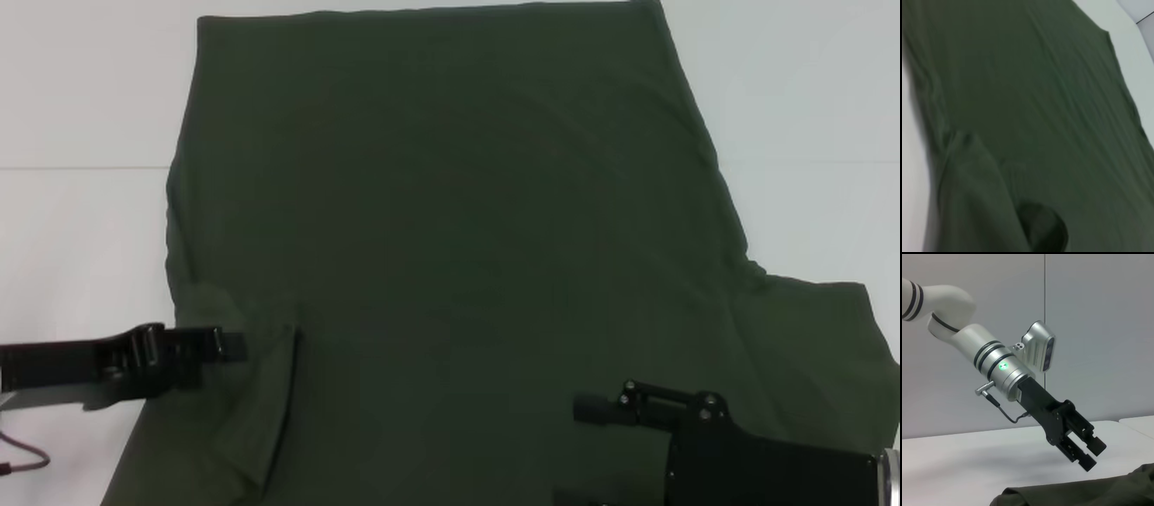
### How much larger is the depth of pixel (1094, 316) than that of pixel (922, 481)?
About 30 cm

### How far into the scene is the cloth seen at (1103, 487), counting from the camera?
About 48 cm

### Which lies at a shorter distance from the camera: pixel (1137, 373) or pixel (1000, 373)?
Pixel (1000, 373)

